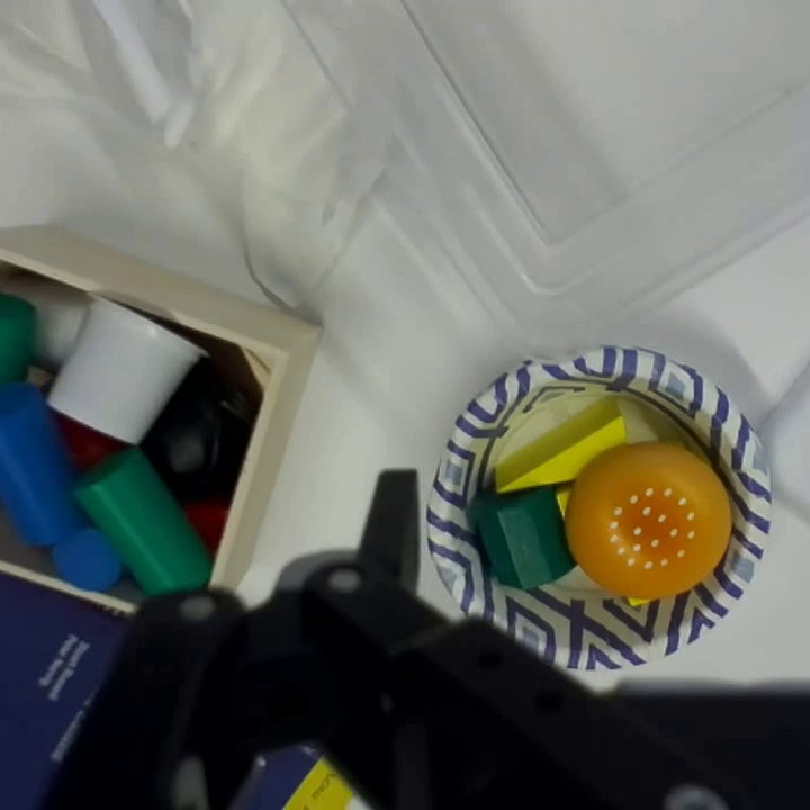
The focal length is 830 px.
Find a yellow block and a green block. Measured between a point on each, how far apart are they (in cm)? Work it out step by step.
Yellow block: pixel (550, 462), depth ≈ 35.7 cm
Green block: pixel (515, 519), depth ≈ 35.3 cm
Offset in the image plane ≈ 2.8 cm
Depth offset = 35.7 - 35.3 = 0.4 cm
Straight-line distance = √(offset in the image plane² + depth offset²) = √(2.8² + 0.4²) = 2.8 cm
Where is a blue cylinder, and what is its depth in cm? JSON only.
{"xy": [6, 420], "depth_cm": 29.5}
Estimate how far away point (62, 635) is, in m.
0.365
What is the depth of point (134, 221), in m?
0.363
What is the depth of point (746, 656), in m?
0.415
